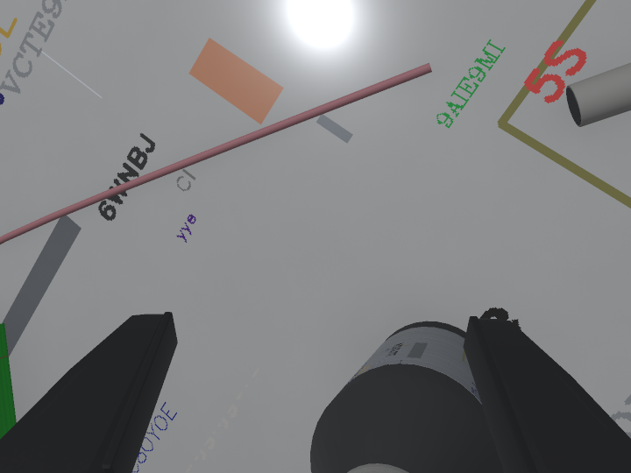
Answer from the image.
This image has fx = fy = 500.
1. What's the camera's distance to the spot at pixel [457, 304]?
23.7 cm
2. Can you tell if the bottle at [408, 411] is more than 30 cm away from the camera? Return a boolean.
False
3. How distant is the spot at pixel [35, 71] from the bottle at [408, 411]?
30.7 cm
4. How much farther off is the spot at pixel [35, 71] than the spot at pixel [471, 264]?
8.1 cm
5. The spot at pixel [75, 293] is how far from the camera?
30.8 cm
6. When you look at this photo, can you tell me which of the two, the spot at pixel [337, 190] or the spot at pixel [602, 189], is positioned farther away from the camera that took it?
The spot at pixel [337, 190]
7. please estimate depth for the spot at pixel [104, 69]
29.9 cm
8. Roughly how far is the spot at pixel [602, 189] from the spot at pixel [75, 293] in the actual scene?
29.0 cm
